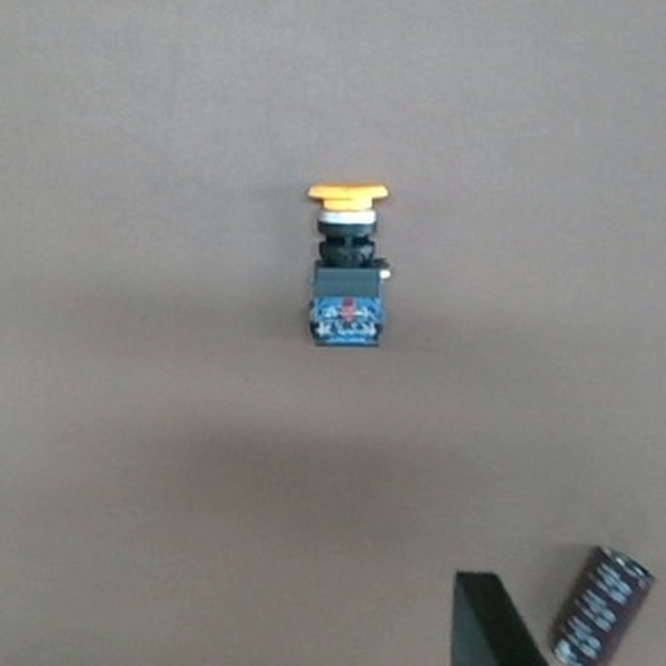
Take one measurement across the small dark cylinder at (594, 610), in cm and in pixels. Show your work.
Physical span ≈ 3.3 cm
Edge pixels: (566, 597), (627, 627)
Apparent span = √((627 − 566)² + (627 − 597)²) = 68 px
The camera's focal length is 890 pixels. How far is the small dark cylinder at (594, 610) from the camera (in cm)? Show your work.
Distance from the camera = focal length × physical span ÷ apparent span = 890 × 3.3 ÷ 68 = 43.2 cm
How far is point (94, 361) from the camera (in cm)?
46.9
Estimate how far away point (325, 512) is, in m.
0.474
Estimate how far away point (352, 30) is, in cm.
44.4
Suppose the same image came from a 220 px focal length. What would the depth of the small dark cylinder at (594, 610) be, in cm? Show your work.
Distance from the camera = focal length × physical span ÷ apparent span = 220 × 3.3 ÷ 68 = 10.7 cm
